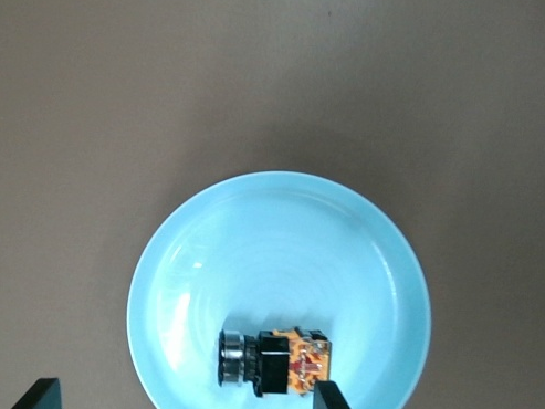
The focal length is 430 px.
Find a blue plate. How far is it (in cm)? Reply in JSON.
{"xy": [299, 250], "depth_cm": 27.4}
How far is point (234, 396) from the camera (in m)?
0.281
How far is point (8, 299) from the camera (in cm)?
29.2
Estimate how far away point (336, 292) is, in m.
0.275
